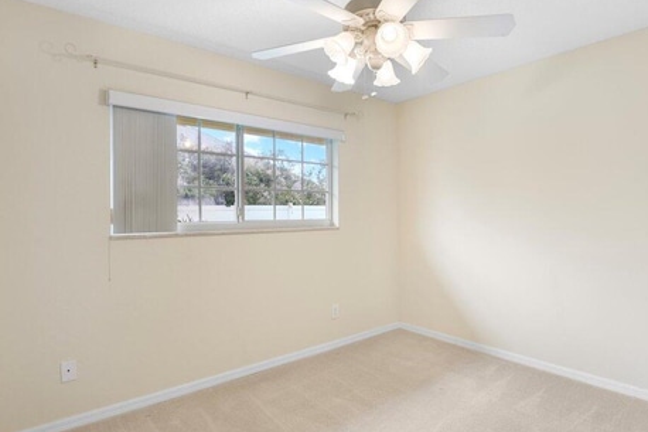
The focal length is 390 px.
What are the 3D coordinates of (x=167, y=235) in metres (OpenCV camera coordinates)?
(-1.03, 0.13, 2.71)

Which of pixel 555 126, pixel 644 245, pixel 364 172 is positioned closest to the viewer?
pixel 644 245

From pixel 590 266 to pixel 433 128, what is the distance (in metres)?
1.83

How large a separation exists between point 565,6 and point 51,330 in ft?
11.2

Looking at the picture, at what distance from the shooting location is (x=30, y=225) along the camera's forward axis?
7.45 ft

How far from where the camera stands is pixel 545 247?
9.23 ft

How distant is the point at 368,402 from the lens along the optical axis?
2487 mm

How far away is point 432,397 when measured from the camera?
2.52 metres

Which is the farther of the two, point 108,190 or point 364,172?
point 364,172

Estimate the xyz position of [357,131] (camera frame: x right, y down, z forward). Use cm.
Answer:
(33, -81, 370)

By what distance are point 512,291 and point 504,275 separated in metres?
0.14

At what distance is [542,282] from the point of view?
2829mm

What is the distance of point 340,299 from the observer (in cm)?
357

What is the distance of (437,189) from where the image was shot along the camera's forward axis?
3645 millimetres

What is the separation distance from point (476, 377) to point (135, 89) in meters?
3.06

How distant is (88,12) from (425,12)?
193 cm

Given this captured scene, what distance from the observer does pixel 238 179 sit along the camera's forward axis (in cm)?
310

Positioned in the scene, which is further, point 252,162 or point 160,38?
point 252,162

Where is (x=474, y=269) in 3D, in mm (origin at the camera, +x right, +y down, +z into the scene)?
(1351, 479, 3336)

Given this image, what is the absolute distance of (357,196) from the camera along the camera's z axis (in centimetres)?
371

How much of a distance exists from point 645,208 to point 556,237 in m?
0.59

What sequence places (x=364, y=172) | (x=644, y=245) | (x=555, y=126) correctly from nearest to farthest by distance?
(x=644, y=245) → (x=555, y=126) → (x=364, y=172)

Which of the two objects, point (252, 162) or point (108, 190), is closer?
point (108, 190)
